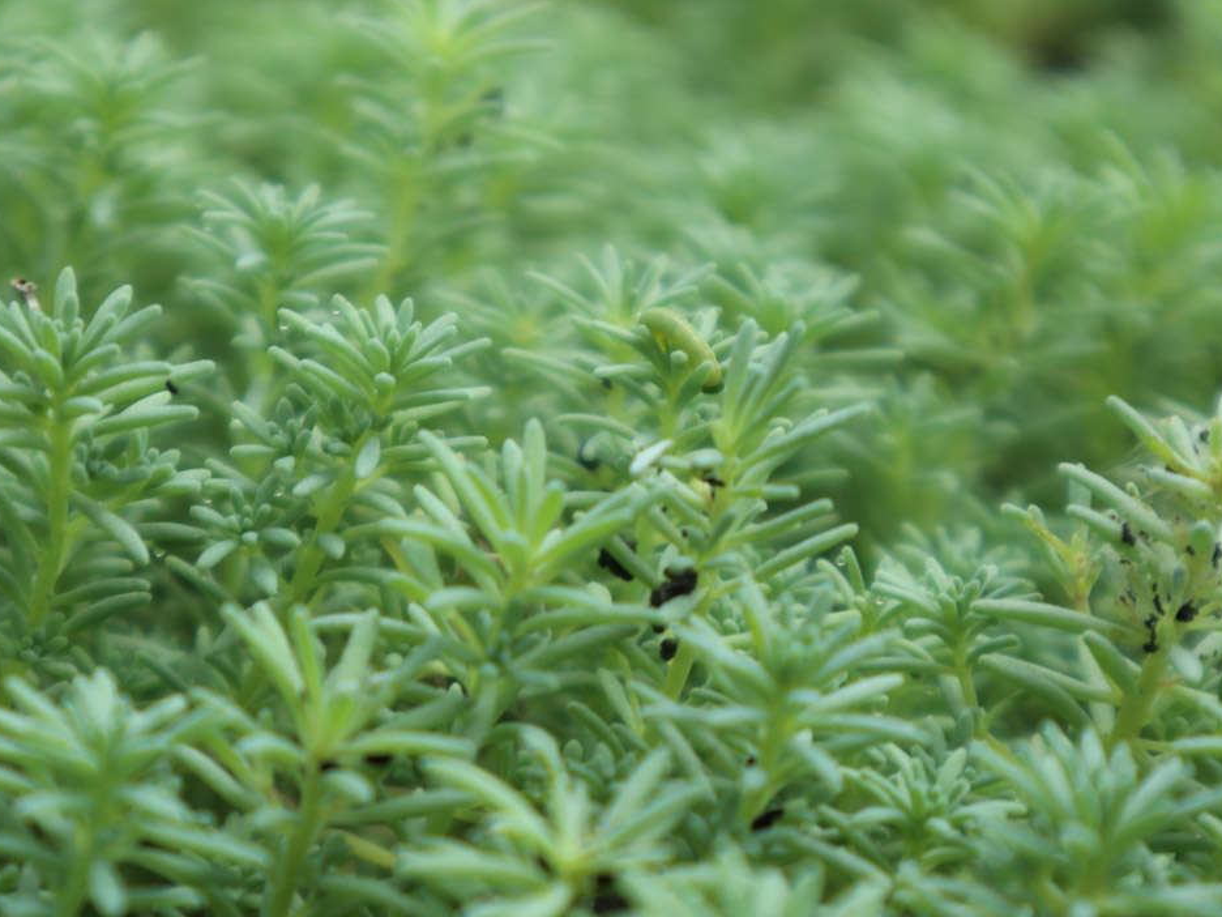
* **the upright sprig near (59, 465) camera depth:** 35.3 centimetres.
